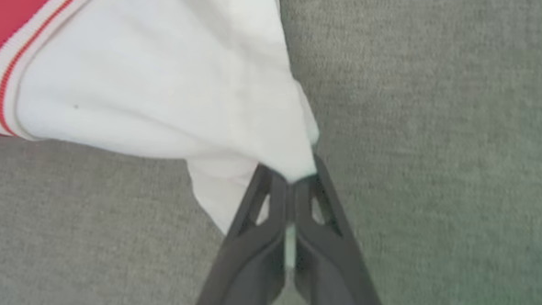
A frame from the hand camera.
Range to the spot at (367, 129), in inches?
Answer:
6 inches
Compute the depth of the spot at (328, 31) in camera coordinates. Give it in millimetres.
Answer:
154 millimetres
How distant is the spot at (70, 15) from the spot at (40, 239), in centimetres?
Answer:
9 centimetres
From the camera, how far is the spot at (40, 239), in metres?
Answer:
0.18 metres
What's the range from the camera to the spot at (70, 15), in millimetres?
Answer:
165 millimetres
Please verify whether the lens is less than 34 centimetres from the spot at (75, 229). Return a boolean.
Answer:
true
